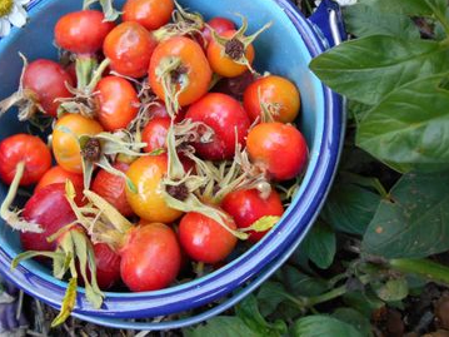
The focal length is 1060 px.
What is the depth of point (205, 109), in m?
0.384
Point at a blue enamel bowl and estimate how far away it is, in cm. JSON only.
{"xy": [36, 43], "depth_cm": 41.9}
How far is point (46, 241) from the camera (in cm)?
37.9
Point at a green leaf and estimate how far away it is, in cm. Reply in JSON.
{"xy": [378, 65], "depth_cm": 35.1}
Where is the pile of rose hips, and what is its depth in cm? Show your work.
Position in the image: (148, 145)
Edges: (15, 263), (263, 28)
Apparent size = √((263 - 15)² + (263 - 28)²) = 342 px
Actual size ≈ 12.3 cm
Depth = focal length · actual size / apparent size = 1060 · 12.3 / 342 = 38.1 cm
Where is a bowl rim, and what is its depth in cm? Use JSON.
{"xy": [223, 274], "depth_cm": 35.4}
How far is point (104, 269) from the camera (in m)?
0.375
